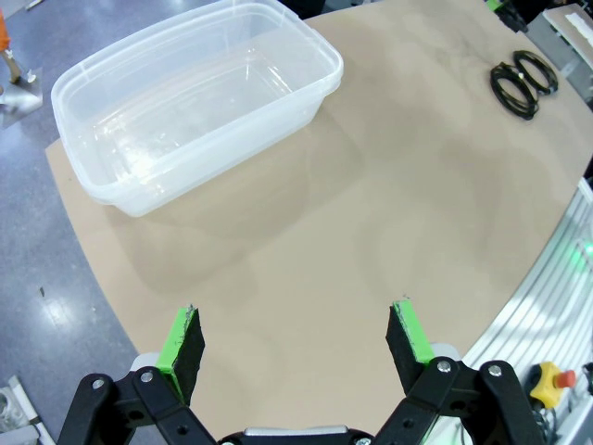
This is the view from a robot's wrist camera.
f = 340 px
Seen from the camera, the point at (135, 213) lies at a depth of 0.374 m.
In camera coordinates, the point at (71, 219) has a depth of 0.376 m.
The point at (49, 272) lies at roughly 1.157 m from the camera.
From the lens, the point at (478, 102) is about 0.551 m away.
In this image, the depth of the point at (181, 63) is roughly 0.432 m.
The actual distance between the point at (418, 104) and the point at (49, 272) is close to 1.471 m.
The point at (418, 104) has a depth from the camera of 0.518 m.
